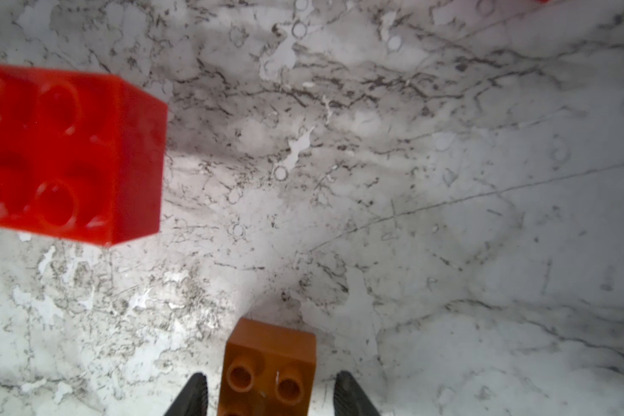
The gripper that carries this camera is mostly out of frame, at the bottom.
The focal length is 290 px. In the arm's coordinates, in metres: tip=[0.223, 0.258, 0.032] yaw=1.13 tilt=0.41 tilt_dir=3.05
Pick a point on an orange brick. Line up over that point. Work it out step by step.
Orange brick: pixel (266, 405)
Where the gripper would land: (273, 391)
Gap right in the image ~ -0.002 m
Gap up in the image ~ -0.005 m
Image right, in the arm's axes = (cos(yaw), sin(yaw)) = (cos(1.13), sin(1.13)) = (0.427, 0.904)
Image up, in the arm's axes = (-sin(yaw), cos(yaw)) = (-0.904, 0.427)
Move = gap right * image right + gap up * image up = -0.002 * (0.427, 0.904) + (-0.005) * (-0.904, 0.427) = (0.004, -0.004) m
Target = tip + move = (0.223, 0.258) + (0.004, -0.004) = (0.227, 0.254) m
Distance to move = sqrt(0.004**2 + (-0.004)**2) = 0.006 m
Lined up to begin with (within 0.02 m)? 0.006 < 0.02, so yes
